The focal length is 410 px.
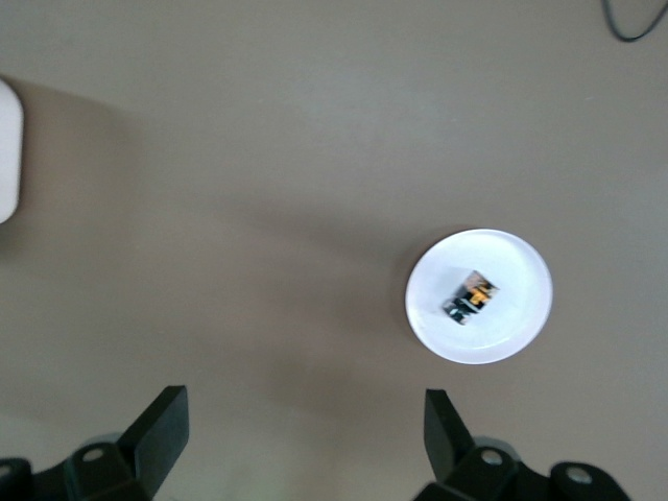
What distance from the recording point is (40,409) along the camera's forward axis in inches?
24.44

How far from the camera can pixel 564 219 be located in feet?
1.682

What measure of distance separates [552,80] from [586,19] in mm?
72

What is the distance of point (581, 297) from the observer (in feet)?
1.750

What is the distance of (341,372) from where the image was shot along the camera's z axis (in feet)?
1.890

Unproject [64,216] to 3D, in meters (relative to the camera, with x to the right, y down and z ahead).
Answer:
(-0.375, -0.049, 0.550)

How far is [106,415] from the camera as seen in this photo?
2.021 feet

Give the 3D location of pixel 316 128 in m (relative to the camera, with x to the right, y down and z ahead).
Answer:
(-0.025, -0.154, 0.506)

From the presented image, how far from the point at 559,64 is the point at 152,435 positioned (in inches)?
21.68

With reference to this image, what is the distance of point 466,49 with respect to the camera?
0.475 m

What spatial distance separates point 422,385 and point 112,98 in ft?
1.857

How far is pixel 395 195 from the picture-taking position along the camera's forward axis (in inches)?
20.41

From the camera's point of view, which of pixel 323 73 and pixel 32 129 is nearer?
pixel 323 73

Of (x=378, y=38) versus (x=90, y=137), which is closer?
(x=378, y=38)

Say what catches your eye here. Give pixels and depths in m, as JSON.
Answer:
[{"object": "orange switch", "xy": [472, 297], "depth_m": 0.509}]

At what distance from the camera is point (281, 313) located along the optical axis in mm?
562

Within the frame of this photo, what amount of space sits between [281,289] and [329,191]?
14.9 cm

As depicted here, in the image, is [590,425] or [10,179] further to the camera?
[590,425]
